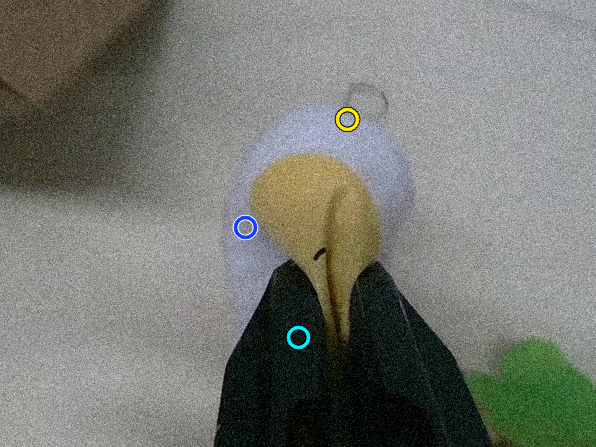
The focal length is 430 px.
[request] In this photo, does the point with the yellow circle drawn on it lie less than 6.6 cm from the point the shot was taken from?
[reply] No
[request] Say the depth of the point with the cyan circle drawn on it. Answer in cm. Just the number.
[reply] 6.5
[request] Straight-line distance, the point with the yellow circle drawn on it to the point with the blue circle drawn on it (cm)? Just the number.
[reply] 3.4
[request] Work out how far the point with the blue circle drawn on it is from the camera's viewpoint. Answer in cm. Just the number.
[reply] 9.9
